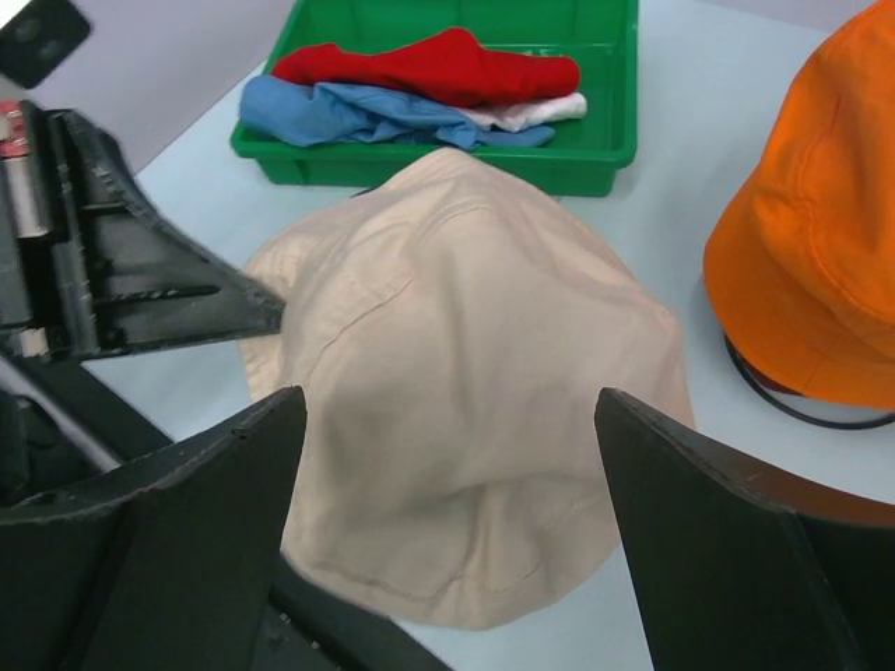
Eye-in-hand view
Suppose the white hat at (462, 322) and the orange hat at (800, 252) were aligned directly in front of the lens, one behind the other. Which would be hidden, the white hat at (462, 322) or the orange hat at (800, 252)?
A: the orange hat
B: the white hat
A

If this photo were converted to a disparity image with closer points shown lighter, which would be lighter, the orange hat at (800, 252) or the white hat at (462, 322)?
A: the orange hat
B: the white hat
B

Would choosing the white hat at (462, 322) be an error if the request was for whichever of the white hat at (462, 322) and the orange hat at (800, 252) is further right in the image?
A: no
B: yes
B

